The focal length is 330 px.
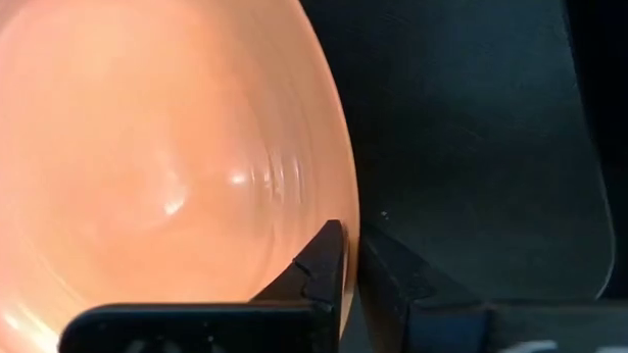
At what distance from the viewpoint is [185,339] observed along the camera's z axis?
35mm

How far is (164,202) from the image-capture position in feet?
0.48

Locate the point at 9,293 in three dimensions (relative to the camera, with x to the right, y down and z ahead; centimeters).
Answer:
(-14.5, 5.6, 16.0)

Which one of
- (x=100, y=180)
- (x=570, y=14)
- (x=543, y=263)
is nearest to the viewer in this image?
(x=570, y=14)

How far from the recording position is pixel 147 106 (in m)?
0.14

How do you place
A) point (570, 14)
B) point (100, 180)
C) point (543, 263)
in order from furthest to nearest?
point (100, 180)
point (543, 263)
point (570, 14)

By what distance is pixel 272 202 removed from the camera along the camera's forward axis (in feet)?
0.44

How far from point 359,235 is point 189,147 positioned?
0.09 metres

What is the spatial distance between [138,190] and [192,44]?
0.07m

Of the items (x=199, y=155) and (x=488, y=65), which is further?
(x=199, y=155)

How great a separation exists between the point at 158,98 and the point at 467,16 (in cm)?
12.4

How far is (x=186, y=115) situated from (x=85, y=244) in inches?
3.18

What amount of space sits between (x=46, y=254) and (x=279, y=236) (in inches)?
4.62

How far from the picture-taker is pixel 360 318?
0.16 m

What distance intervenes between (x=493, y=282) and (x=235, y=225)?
0.367ft

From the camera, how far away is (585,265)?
0.414ft

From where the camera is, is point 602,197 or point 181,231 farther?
point 181,231

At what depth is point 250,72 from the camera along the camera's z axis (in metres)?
0.13

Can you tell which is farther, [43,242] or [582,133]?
[43,242]

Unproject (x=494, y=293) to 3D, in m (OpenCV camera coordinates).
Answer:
(0.077, 0.050, 0.139)

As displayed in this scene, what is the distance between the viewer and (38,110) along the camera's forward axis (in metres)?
0.15

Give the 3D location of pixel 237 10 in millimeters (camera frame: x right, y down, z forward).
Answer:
(-29, -63, 126)

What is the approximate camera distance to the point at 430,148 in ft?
0.43
